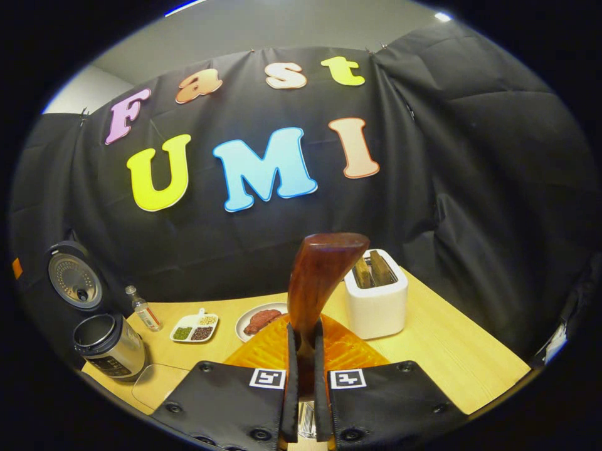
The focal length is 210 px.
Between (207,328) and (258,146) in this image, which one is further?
(258,146)

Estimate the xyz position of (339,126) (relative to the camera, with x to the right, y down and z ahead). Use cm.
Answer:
(16.7, -49.8, 77.8)

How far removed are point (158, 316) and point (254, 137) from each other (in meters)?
0.908

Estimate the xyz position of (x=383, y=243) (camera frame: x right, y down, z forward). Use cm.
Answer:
(36.4, 9.2, 83.6)

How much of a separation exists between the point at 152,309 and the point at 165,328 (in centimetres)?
24.2

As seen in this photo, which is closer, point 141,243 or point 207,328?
point 207,328

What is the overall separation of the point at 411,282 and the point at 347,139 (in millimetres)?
683

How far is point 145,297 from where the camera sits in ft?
2.242

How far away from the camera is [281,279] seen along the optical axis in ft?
2.584

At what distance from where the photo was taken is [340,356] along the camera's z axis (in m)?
0.081

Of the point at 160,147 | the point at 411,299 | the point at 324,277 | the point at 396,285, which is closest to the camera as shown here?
the point at 324,277

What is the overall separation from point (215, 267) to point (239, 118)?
28.15 inches

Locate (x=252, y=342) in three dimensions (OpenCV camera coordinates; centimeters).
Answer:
(-2.8, 7.5, 9.3)

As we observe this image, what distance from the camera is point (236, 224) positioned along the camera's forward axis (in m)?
0.748

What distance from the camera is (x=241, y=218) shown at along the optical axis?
74.9cm

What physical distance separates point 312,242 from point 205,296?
0.847m

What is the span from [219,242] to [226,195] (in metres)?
0.209

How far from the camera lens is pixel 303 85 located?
75.5cm

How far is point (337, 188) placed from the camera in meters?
0.788

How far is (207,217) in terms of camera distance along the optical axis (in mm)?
728

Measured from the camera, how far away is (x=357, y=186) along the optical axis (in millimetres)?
798

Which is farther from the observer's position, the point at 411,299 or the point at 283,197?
the point at 283,197

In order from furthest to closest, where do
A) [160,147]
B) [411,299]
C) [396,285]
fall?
[160,147], [411,299], [396,285]
